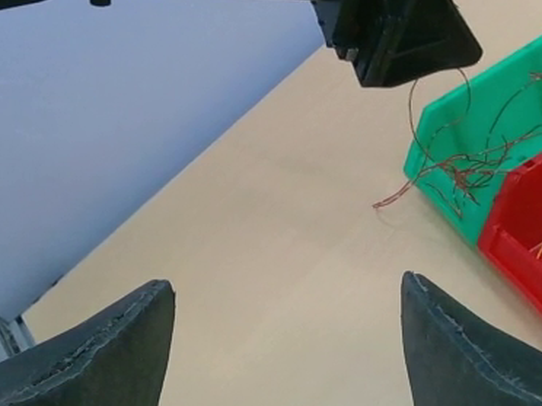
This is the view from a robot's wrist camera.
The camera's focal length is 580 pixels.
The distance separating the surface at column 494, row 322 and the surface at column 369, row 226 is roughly 16 cm.
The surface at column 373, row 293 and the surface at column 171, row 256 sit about 26 cm from each other.
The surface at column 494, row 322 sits 41 cm from the camera.
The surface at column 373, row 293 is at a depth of 48 cm.
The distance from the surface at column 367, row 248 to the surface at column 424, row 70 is 22 cm.
